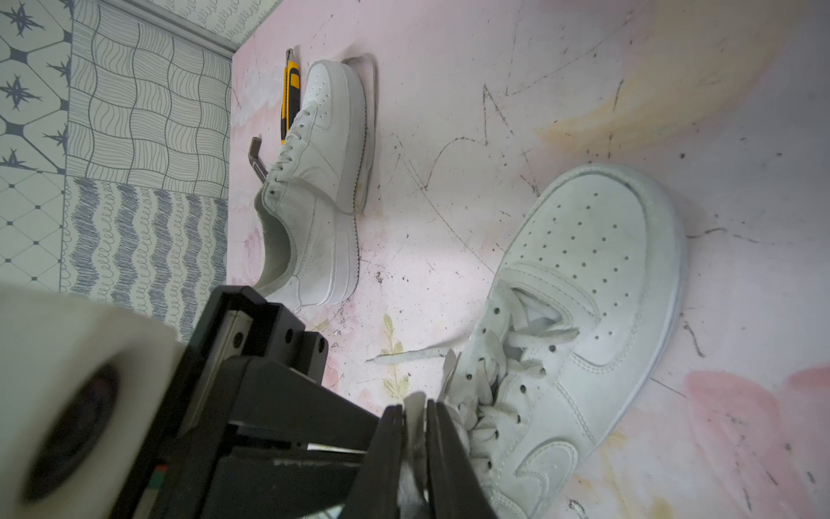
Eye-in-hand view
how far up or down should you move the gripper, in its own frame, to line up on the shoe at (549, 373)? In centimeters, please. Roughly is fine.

4 down

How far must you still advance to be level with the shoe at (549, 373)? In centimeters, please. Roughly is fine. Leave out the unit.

5

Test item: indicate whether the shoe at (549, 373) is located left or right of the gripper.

right

